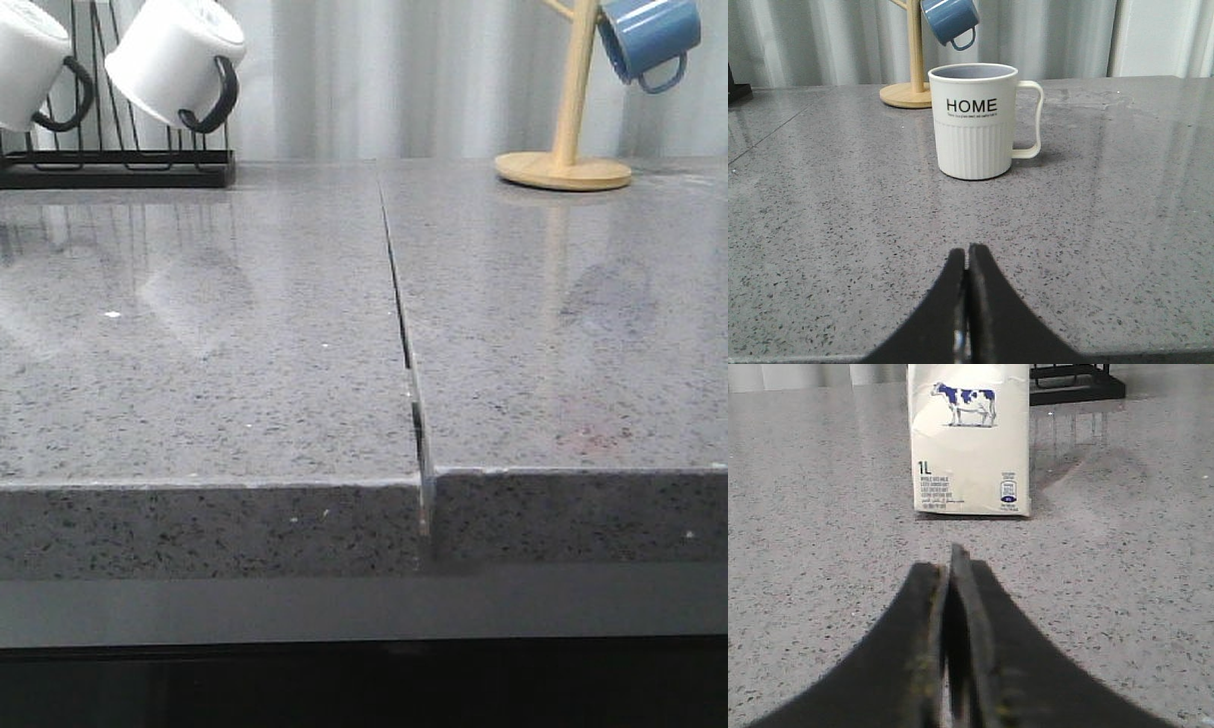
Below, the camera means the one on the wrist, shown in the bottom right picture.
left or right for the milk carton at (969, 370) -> right
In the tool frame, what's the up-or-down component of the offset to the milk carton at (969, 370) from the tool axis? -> up by 1.3 cm
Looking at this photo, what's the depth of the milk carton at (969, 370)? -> approx. 32.4 cm
